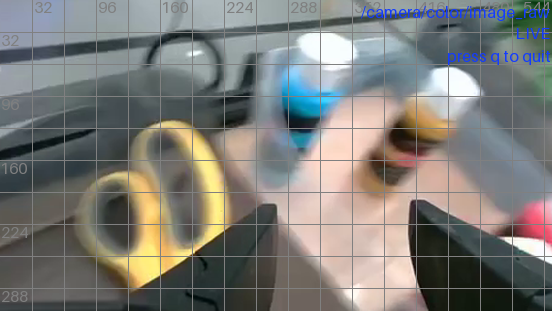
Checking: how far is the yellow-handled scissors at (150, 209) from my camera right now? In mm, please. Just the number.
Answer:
190
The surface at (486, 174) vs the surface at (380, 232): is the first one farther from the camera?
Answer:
yep
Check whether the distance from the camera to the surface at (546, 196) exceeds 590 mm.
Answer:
nope
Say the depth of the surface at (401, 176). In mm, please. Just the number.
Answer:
274
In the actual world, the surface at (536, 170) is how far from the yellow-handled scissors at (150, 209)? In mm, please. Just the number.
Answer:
290
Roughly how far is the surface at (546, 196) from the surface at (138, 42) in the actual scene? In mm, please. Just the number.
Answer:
1701
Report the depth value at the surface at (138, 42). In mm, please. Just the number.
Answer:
1710
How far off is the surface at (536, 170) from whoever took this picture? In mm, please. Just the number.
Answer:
299
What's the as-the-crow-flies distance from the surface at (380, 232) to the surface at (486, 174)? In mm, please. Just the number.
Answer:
133
